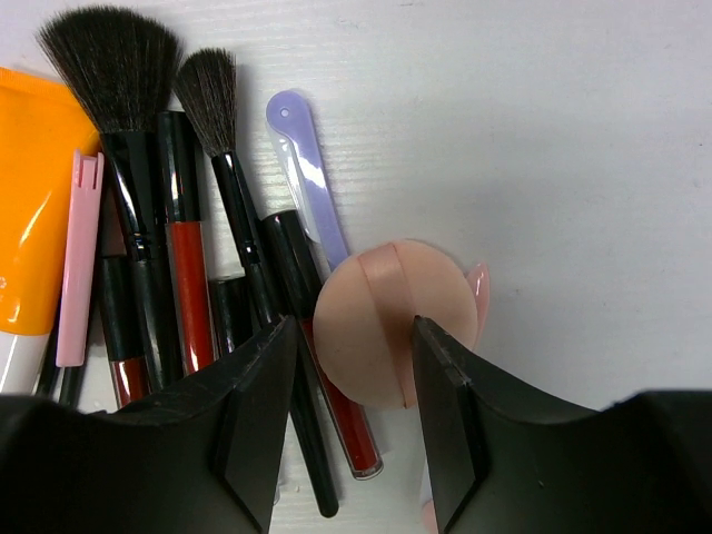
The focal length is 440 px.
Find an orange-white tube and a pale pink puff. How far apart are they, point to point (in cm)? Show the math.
Orange-white tube: pixel (28, 213), depth ≈ 15.1 cm
Pale pink puff: pixel (367, 323), depth ≈ 14.5 cm
Offset across the image ≈ 12.4 cm
Depth offset = 15.1 - 14.5 = 0.6 cm
Straight-line distance = sqrt(offset across the image^2 + depth offset^2) = sqrt(12.4^2 + 0.6^2) = 12.4 cm
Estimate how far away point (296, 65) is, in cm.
15.4
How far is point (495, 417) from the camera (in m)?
0.062
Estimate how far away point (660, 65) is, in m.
0.149
